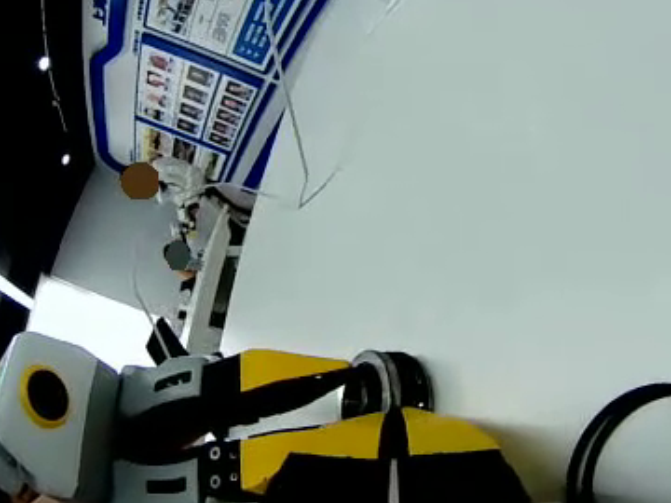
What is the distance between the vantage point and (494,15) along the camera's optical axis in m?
0.18

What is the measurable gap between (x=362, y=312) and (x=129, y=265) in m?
4.31

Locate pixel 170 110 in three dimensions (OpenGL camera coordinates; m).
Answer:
(-1.498, 1.202, -3.123)

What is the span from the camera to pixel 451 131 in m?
0.18

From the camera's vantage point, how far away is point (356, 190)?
279mm

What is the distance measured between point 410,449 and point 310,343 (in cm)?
19.1

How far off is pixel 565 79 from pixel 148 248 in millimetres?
4437

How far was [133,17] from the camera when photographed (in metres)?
2.22

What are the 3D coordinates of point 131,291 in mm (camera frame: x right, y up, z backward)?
(-2203, -451, -3821)

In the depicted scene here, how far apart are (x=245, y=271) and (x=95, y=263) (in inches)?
155.97

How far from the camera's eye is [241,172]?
3.85 m

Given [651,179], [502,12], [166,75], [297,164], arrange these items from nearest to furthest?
1. [651,179]
2. [502,12]
3. [297,164]
4. [166,75]

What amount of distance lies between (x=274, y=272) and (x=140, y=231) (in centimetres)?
414.5

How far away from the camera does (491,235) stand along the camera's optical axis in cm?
13.5

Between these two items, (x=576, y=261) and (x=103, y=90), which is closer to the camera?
(x=576, y=261)

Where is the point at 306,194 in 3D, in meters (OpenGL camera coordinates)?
(-0.032, 0.060, -0.420)

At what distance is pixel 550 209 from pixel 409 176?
0.355 ft

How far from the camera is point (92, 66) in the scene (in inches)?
104.35

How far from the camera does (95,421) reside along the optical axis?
13.8cm

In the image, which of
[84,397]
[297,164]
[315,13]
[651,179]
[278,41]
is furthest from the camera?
[278,41]

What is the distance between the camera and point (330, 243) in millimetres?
296

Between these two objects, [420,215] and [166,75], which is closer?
[420,215]

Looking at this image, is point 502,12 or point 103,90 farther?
point 103,90
